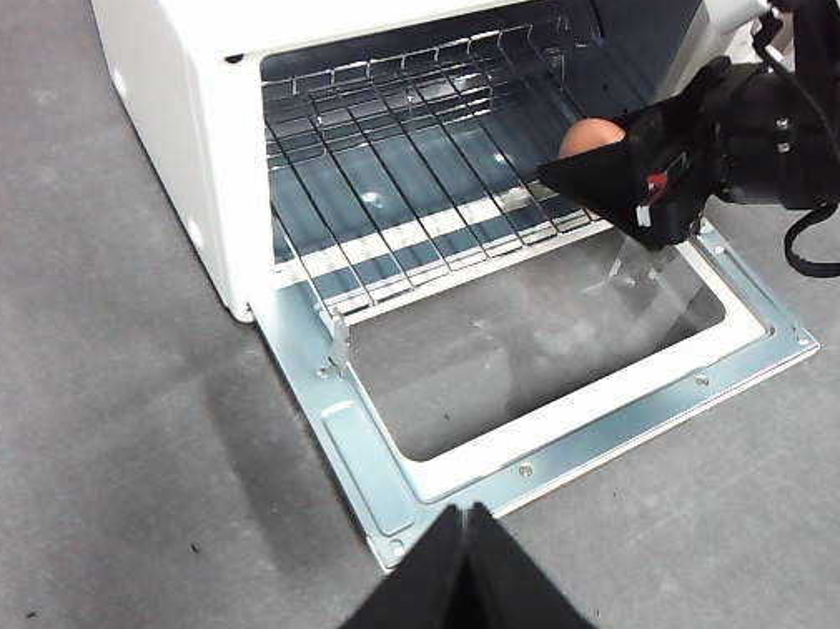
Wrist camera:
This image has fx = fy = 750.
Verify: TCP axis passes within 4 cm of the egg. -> no
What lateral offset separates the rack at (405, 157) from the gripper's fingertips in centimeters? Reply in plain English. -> The left/right gap between the gripper fingers and the rack measures 4.4 cm to the left.
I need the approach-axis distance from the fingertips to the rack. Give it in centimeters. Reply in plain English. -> The approach-axis offset between the TCP and the rack is 42.4 cm.
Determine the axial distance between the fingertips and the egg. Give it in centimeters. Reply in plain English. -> For the fingertips to be even with the egg, the arm must advance 34.7 cm.
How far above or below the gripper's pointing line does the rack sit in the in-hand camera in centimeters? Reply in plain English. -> In the gripper's own frame, the rack's up/down displacement from the approach line is 0.8 cm up.
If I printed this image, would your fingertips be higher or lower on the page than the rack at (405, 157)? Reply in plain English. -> In the image, the fingertips appear lower than the rack at (405, 157).
